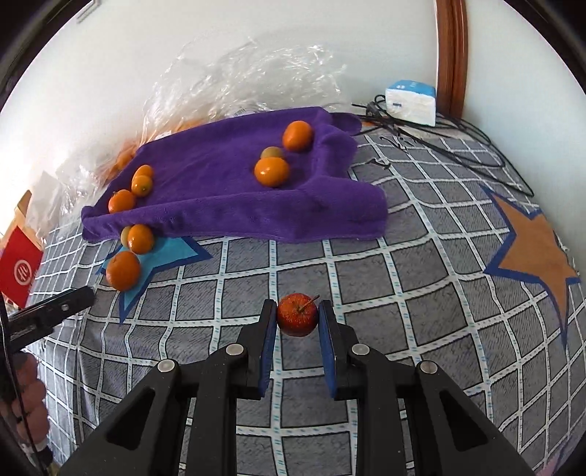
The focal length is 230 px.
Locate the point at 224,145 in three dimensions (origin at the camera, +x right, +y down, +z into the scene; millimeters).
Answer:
(-112, -160, 309)

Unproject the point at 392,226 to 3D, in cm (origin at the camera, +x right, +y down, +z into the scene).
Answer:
(7.7, -1.9, 17.2)

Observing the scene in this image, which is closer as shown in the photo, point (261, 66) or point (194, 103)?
point (261, 66)

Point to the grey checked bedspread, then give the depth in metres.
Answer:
(385, 293), 0.141 metres

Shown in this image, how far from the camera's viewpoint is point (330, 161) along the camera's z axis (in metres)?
0.19

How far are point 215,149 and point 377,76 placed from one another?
0.38 meters

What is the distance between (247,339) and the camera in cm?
8.4

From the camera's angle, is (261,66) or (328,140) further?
(261,66)

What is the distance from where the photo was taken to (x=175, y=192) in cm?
25.0

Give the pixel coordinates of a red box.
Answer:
[18,267]

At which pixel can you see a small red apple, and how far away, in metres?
(297, 314), 0.108 metres

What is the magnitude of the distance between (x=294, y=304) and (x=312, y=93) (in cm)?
38.7

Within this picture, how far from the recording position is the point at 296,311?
109mm

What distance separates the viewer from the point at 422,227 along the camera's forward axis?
0.524 feet

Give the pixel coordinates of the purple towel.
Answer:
[227,190]

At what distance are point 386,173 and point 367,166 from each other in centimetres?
2.6

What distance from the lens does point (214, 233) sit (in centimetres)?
19.5

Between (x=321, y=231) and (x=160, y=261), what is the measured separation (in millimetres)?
156

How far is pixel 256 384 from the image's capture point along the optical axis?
64 mm

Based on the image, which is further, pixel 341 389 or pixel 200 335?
pixel 200 335

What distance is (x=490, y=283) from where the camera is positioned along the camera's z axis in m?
0.12
